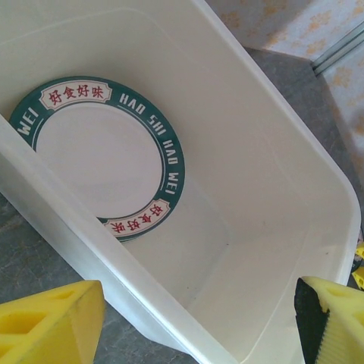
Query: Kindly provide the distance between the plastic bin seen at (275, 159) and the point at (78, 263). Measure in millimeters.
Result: 223 millimeters
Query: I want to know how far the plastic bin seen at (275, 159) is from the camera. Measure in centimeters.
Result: 32.1 centimeters
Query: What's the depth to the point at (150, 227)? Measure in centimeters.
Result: 30.6 centimeters
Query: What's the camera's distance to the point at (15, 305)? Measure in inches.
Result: 2.9 inches
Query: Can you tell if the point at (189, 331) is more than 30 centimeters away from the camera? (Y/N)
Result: N
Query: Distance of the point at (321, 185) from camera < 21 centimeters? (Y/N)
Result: N
